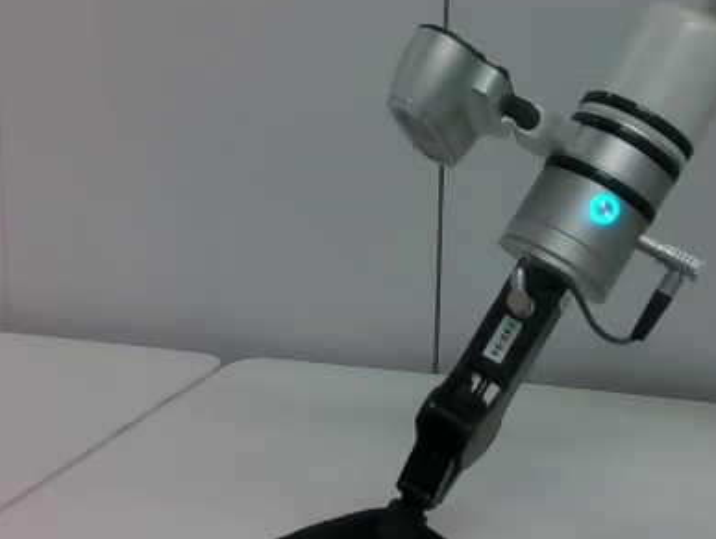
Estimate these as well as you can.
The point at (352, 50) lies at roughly 84.4 cm from the camera.
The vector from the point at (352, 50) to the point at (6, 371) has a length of 35.2 cm.
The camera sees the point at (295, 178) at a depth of 88.0 cm.
